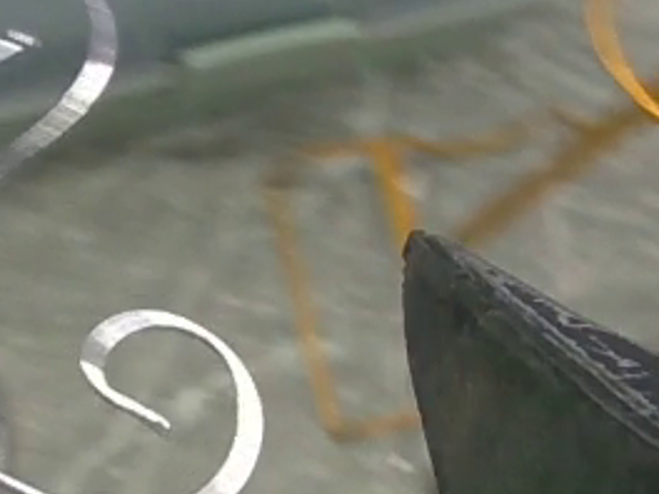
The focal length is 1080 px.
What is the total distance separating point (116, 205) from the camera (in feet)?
2.001

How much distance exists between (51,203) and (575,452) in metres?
0.533

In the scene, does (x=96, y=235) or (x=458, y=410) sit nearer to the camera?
(x=458, y=410)

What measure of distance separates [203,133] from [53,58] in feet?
0.570

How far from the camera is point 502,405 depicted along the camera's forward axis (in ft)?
0.376

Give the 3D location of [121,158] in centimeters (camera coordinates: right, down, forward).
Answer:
(-12.2, -5.1, 61.9)

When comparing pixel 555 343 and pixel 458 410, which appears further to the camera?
pixel 458 410

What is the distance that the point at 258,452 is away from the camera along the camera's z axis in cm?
60.1

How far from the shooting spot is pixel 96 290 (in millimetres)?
595

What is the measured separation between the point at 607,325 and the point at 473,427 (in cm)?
58.0

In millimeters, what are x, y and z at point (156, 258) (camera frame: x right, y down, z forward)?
(-99, 6, 610)

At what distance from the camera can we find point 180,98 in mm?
570

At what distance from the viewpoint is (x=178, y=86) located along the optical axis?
20.74 inches

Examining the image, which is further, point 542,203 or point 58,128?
point 542,203

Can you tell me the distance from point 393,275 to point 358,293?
0.081 ft

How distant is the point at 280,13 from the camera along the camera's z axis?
51.4cm

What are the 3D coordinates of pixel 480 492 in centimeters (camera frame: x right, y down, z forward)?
(1.5, 2.6, 12.3)

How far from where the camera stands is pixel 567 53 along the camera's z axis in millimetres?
730

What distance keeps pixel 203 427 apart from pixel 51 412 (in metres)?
0.083

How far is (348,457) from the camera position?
0.616 metres

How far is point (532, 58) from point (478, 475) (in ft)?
2.050

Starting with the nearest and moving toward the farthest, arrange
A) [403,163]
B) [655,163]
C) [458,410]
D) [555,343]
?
[555,343]
[458,410]
[403,163]
[655,163]

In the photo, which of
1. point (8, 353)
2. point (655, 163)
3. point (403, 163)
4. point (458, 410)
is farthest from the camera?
point (655, 163)
